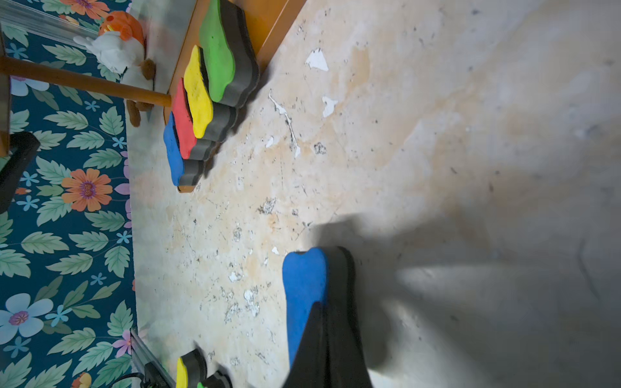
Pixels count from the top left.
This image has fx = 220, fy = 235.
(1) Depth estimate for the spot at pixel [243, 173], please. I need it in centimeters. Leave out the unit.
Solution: 18.9
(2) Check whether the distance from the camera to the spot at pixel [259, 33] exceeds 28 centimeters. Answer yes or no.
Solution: No.
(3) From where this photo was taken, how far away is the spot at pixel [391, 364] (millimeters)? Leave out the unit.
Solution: 104
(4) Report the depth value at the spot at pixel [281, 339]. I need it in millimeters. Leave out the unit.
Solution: 159
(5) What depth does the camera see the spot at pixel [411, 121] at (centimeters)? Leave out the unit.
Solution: 9.6
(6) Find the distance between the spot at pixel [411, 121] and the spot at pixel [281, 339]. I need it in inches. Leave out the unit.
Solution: 6.3
